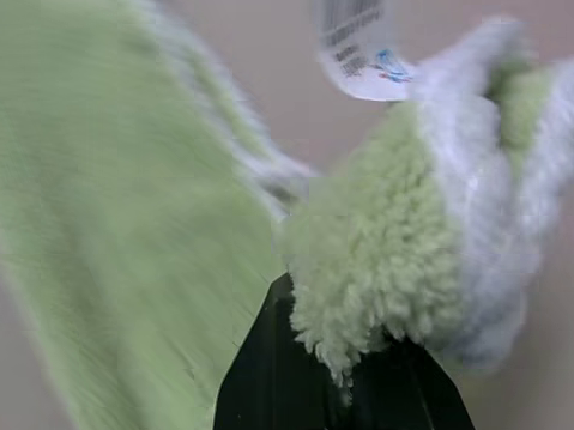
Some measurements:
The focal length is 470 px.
<question>Say the depth of the point at (x=403, y=356).</question>
<answer>6.3 centimetres.</answer>
<question>Checking: how far is the point at (x=423, y=132) from my camera right now?</question>
<answer>6.7 centimetres.</answer>
<question>Please tell me the depth of the point at (x=388, y=381) as seen from the camera.</question>
<answer>6.1 centimetres.</answer>
<question>please estimate depth for the point at (x=400, y=177)</question>
<answer>6.6 centimetres.</answer>
<question>What is the distance between the point at (x=403, y=356) and the point at (x=388, y=381), measured point to point?</question>
<answer>0.4 centimetres.</answer>
<question>Given 2.9 centimetres, is the point at (x=473, y=188) nearer the camera than that?</question>
<answer>No.</answer>
<question>In the actual world, the point at (x=400, y=177) is how far from the point at (x=423, y=132)?</question>
<answer>0.7 centimetres.</answer>
